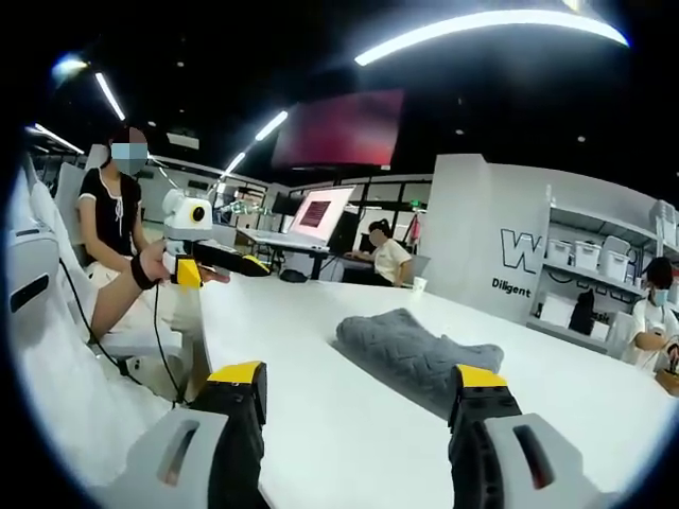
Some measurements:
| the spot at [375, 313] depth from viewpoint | 59.2 cm |
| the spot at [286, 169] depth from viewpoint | 88.3 cm |
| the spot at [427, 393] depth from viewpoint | 22.5 cm |
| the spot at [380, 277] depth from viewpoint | 240.4 cm |
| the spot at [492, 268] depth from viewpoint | 240.3 cm |
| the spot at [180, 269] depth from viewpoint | 19.7 cm |
